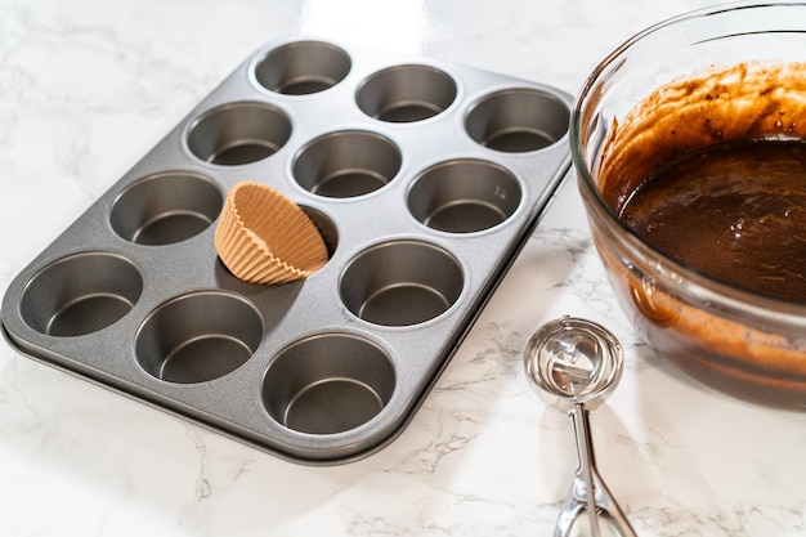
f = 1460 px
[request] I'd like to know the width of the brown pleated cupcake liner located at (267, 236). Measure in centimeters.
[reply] Around 6.1 cm, I'd say.
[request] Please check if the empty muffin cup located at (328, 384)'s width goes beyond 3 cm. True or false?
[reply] true
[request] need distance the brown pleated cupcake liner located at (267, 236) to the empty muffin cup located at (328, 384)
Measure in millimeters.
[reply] Around 90 mm.
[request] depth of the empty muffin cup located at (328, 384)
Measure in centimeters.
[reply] It's 76.2 cm away.
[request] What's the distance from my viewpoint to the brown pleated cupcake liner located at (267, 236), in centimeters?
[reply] 79.1 cm or so.
